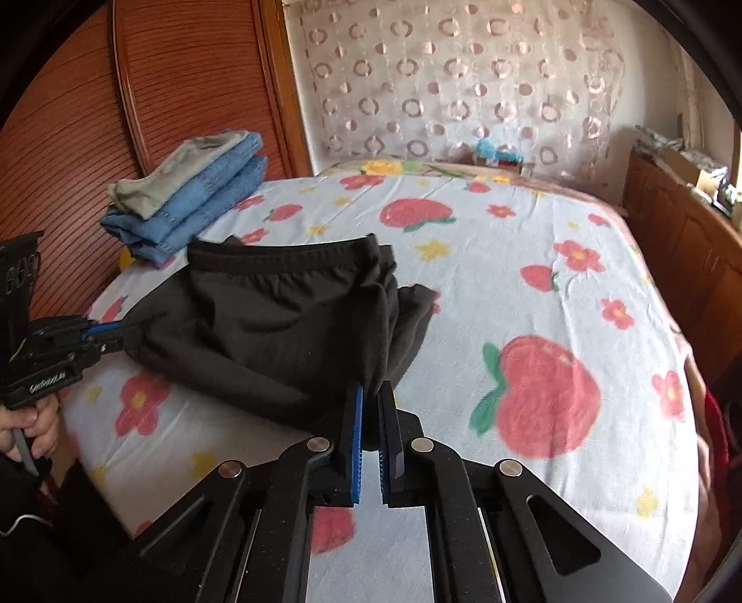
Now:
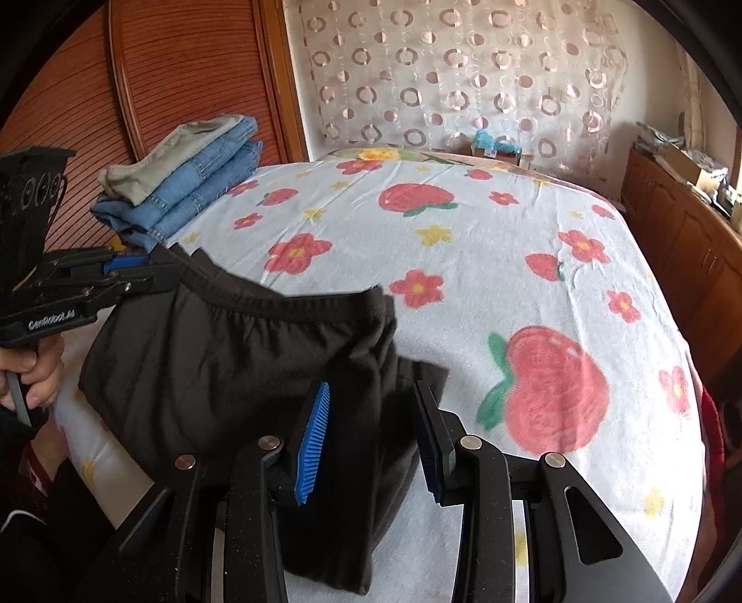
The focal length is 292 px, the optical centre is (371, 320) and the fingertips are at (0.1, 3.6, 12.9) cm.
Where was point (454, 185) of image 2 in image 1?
[453, 199]
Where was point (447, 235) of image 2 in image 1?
[445, 250]
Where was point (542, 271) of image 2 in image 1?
[536, 282]
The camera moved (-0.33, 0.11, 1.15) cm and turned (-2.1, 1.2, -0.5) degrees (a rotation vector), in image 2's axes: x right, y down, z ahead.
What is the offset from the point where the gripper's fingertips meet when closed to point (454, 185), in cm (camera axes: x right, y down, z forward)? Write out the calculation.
Match in image 1: (453, 199)
Lens distortion: too large to triangulate
Depth by eye ≈ 28.7 cm
Right of the camera ≈ 9.2 cm
Down from the camera ≈ -14.9 cm
From the fingertips = (right, down, depth) - fingertips = (9.2, -14.9, 28.7) - (0.1, 3.6, 12.9) = (9.1, -18.5, 15.8) cm
Between the fingers? no
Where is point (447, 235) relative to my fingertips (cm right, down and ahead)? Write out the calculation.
Match in image 1: (445, 250)
Lens distortion: small
With the camera's turn undone = (445, 250) rotated by (2.1, -1.2, 0.5) degrees = (440, 240)
Disparity in x = 440 - 447 = -7 px, too small to triangulate
Depth by eye ≈ 22.1 cm
Right of the camera ≈ 6.1 cm
Down from the camera ≈ -6.8 cm
From the fingertips = (right, down, depth) - fingertips = (6.1, -6.8, 22.1) - (0.1, 3.6, 12.9) = (6.0, -10.4, 9.2) cm
Between the fingers? no
